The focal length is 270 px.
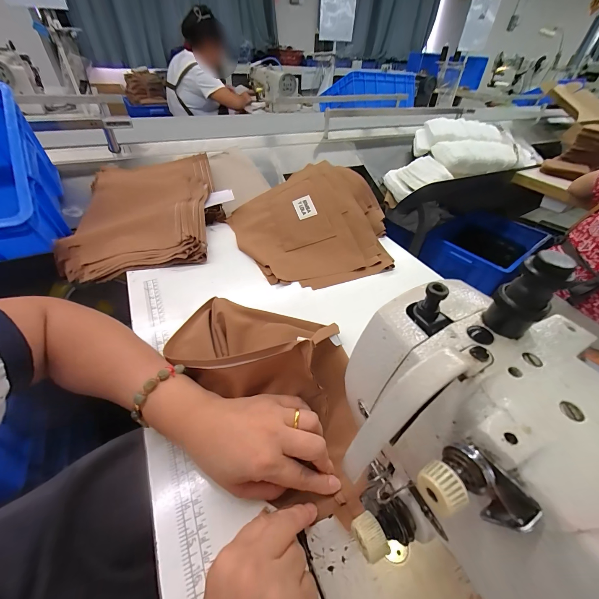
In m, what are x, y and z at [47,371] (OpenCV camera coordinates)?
(-0.266, 0.076, 0.290)

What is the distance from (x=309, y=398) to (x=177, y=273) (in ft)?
1.125

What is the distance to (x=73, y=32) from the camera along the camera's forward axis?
1152 millimetres

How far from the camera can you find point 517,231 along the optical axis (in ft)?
3.983

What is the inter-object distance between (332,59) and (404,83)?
1.426ft

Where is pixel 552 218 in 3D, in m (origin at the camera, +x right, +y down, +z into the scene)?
(1.339, -0.428, 1.455)

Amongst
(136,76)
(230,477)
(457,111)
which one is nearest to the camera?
(230,477)

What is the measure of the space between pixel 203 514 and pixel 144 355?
6.45 inches

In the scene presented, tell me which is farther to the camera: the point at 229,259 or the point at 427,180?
the point at 427,180

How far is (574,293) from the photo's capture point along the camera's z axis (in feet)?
2.376

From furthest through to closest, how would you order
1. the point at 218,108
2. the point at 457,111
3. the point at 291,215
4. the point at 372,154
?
the point at 218,108 → the point at 457,111 → the point at 372,154 → the point at 291,215

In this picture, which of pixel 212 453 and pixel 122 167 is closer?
pixel 212 453

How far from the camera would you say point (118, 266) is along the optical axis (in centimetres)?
50.0

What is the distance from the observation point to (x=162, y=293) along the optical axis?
1.518 feet

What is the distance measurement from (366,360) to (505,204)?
68.98 inches

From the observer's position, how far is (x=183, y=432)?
0.826 feet

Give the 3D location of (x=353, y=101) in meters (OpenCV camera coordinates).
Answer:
(0.274, -1.007, 1.395)

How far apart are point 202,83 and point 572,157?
1.794 m

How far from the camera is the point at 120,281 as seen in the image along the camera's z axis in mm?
758

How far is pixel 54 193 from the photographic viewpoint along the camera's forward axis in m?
0.626

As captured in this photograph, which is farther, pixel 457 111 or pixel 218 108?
pixel 218 108

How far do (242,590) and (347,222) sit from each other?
0.553 meters

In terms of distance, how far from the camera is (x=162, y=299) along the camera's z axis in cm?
45.1
